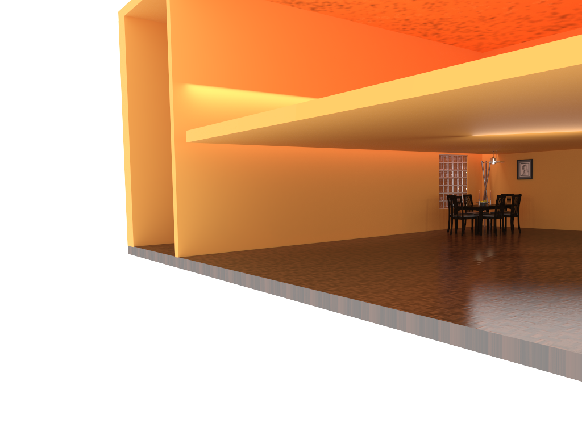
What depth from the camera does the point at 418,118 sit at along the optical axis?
5171 millimetres

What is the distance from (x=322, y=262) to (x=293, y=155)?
2.71m

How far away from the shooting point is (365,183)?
1002 cm

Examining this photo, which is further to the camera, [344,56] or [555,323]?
[344,56]

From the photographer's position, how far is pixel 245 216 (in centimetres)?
840

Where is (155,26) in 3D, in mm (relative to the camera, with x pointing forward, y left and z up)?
(9443, 2540, 3583)

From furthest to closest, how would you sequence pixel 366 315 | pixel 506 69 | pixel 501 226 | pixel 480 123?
pixel 501 226
pixel 480 123
pixel 366 315
pixel 506 69

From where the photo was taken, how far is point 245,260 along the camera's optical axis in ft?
23.8

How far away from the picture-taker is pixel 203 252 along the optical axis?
7.96 meters

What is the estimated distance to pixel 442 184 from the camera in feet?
37.7

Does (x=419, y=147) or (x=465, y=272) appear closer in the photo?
(x=465, y=272)

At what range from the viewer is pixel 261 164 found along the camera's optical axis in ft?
28.0

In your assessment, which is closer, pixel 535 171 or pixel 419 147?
pixel 419 147

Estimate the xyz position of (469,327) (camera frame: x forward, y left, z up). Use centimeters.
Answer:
(363, -129, -79)

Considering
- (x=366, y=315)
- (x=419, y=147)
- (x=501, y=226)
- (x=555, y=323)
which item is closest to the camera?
(x=555, y=323)

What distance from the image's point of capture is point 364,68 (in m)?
9.89

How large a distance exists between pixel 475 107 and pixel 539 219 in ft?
25.8

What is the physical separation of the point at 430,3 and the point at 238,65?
356 cm

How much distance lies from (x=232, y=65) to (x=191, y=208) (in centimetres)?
242

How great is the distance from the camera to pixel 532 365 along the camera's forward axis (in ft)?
10.7

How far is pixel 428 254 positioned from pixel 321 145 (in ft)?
7.93

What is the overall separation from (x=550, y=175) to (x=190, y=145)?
793 cm

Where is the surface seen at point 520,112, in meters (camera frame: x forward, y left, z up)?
(4.87, -2.22, 1.02)
